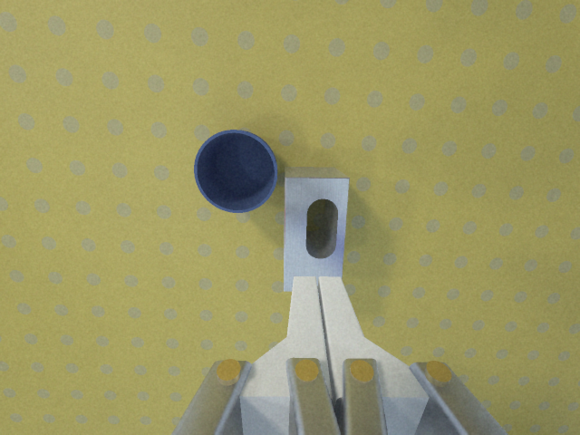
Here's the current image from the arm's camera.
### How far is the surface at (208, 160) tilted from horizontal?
Approximately 85 deg.

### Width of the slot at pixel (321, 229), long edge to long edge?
Approximately 1.8 cm.

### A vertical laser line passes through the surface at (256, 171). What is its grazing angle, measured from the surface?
Approximately 90 deg.

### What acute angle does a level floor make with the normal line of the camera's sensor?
Approximately 73 deg.

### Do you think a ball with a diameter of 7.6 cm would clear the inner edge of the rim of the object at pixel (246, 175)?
No.

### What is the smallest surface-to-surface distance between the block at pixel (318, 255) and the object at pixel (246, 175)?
Approximately 0.4 cm.

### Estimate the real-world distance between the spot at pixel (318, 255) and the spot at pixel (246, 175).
Approximately 7.6 cm.

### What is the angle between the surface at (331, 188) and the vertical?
Approximately 90 deg.

